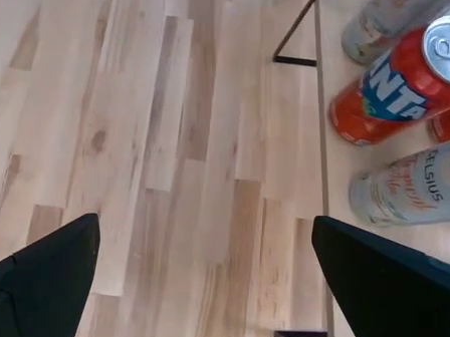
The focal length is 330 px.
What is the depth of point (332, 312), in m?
0.295
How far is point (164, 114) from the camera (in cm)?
47.8
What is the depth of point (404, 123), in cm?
26.7
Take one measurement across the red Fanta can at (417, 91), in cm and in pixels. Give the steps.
Actual span: about 6.0 cm
Opposite edges: (395, 45), (430, 117)
Apparent span = sqrt((430 - 395)^2 + (117 - 45)^2) = 80 px
